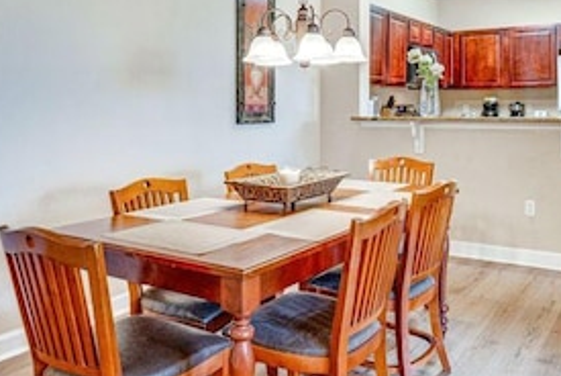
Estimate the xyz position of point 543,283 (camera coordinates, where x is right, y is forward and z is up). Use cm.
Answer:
(169, 374, -60)

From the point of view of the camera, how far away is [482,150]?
14.0 ft

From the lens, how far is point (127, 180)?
3.46 metres

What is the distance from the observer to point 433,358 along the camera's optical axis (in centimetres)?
275

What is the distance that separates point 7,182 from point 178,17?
1.37 m

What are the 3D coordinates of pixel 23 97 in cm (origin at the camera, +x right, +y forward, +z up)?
(-117, 294, 43)

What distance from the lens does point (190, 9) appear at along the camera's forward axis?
3714 mm

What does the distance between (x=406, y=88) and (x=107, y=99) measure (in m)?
3.65

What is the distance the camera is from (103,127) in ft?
10.8

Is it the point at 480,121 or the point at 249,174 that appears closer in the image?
the point at 249,174

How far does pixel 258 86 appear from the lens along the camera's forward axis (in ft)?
13.9

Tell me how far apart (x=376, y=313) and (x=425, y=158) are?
9.07 feet

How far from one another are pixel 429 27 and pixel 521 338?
4.06 metres

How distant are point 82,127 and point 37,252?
67.7 inches

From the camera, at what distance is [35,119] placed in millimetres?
3000

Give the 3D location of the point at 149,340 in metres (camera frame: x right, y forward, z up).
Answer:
(-0.37, 1.87, -0.43)

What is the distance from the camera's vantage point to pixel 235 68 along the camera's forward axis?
4.06 meters

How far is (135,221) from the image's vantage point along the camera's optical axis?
2.30 meters

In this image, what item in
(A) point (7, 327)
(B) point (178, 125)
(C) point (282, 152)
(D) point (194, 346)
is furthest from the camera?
(C) point (282, 152)

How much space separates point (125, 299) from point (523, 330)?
218 cm

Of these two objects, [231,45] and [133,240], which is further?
[231,45]

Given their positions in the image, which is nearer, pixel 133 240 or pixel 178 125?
pixel 133 240

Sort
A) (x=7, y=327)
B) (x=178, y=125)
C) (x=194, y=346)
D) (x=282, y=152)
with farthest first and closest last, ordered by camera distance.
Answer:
(x=282, y=152)
(x=178, y=125)
(x=7, y=327)
(x=194, y=346)
